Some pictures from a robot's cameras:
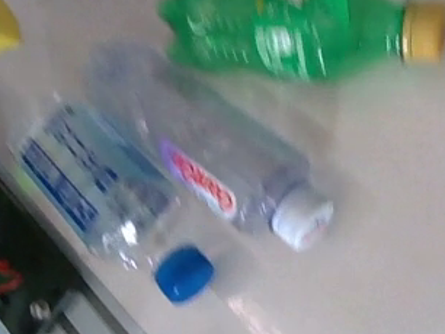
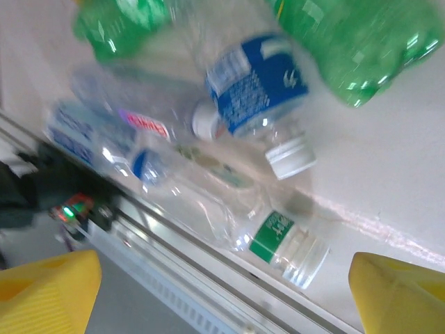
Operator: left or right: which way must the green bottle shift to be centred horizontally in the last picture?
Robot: right
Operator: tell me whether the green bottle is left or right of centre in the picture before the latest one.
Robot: right
